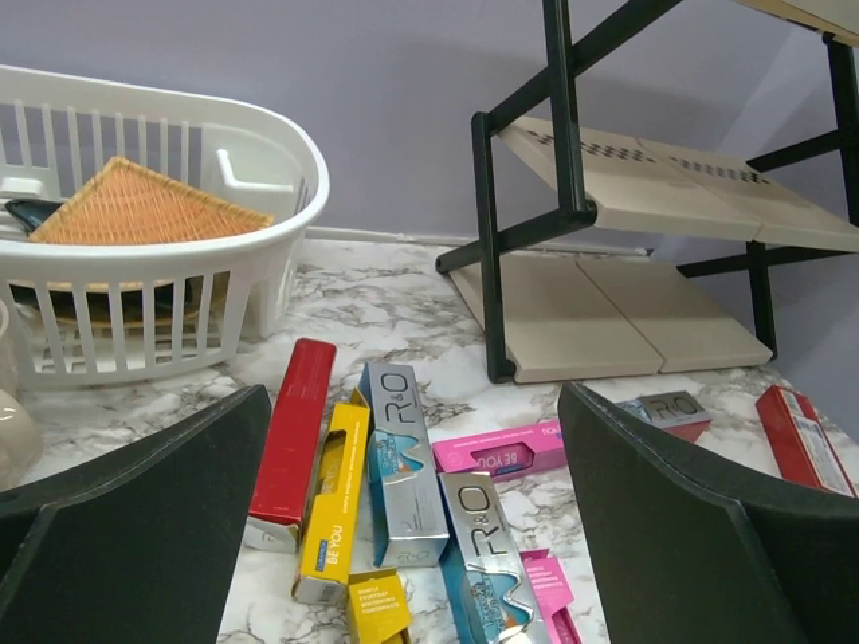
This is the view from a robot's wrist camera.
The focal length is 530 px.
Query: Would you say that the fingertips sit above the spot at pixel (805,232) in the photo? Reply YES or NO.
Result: NO.
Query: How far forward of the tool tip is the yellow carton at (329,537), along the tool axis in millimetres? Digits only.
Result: 43
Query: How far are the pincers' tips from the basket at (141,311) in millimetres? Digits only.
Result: 366
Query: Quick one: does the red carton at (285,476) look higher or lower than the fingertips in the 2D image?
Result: Lower.
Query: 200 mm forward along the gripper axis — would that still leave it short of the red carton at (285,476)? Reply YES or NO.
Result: NO.
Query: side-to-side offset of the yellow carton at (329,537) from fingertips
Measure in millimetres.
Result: 67 left
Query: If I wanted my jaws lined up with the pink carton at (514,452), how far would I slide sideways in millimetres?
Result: 83 right
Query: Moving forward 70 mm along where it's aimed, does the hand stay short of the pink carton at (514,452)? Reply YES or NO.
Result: YES.
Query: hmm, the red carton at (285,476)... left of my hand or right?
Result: left
